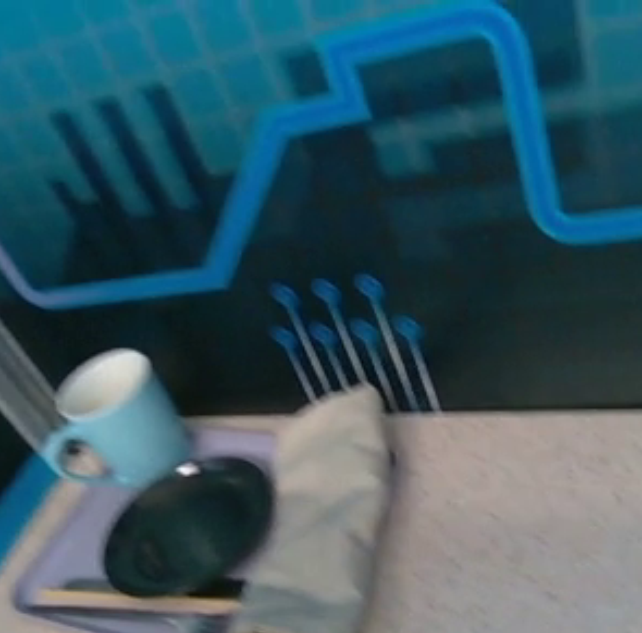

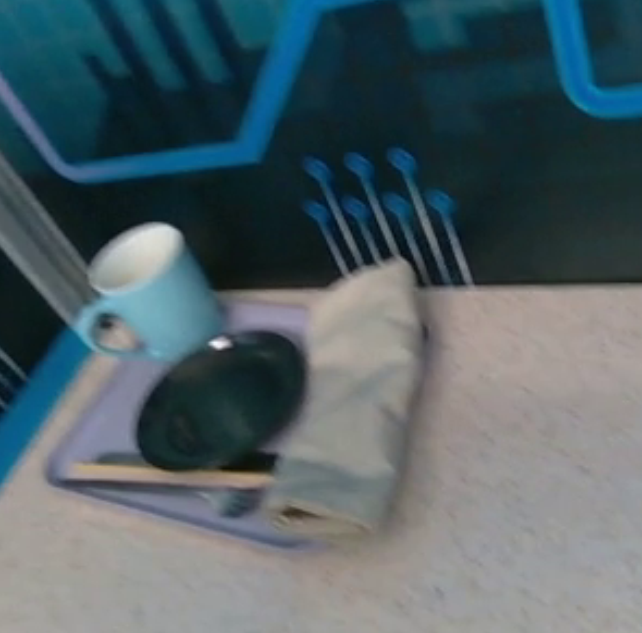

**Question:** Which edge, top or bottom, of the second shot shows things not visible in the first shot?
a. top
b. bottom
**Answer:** b

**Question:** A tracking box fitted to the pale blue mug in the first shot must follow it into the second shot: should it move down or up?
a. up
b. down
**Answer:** a

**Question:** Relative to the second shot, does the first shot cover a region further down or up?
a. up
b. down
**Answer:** a

